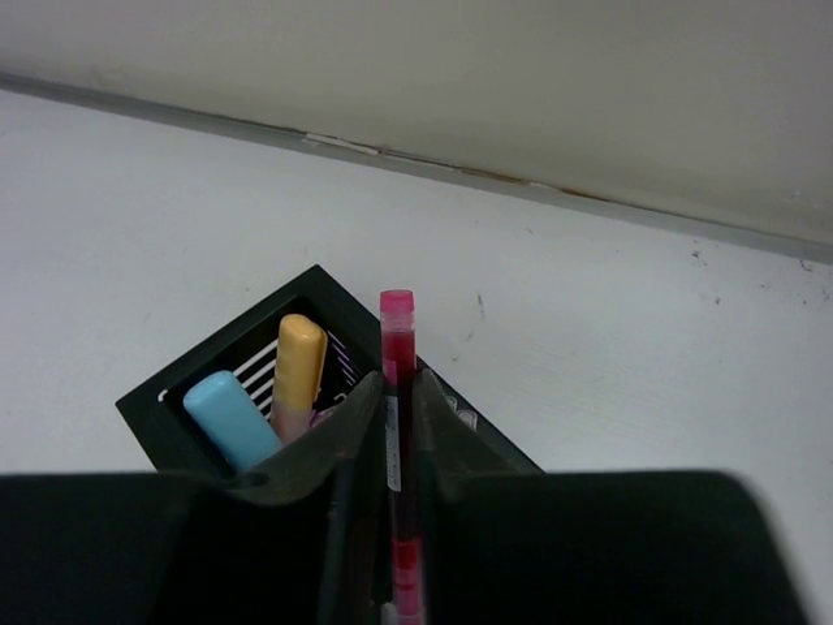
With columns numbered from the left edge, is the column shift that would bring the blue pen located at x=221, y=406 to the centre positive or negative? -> positive
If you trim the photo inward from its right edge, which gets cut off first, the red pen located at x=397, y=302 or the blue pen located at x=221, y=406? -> the red pen
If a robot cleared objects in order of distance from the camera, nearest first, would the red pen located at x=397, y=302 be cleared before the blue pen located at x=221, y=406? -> yes
